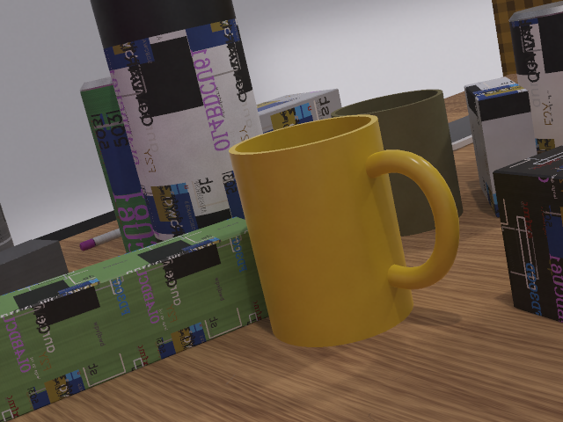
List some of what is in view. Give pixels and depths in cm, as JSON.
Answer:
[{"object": "mug", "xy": [336, 229], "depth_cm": 32.4}]

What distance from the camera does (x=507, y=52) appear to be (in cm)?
107.5

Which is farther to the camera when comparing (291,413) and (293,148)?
(293,148)

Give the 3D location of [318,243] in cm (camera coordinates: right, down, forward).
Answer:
(1.6, 1.4, 32.5)

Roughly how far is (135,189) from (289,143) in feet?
0.433

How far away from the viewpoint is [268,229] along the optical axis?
33.3cm

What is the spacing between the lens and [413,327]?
33.7 cm

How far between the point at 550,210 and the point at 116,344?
0.202m

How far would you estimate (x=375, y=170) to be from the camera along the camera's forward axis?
12.73 inches

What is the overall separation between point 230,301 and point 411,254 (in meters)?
0.116

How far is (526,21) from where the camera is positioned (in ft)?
1.812

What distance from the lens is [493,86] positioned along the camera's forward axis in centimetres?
47.9

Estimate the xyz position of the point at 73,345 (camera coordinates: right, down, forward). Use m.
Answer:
(-0.095, 0.062, 0.345)

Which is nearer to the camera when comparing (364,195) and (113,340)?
(364,195)

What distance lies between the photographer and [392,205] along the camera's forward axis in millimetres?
346

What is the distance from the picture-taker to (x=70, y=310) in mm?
343

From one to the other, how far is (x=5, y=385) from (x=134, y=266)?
0.077m

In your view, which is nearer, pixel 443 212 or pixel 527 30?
pixel 443 212
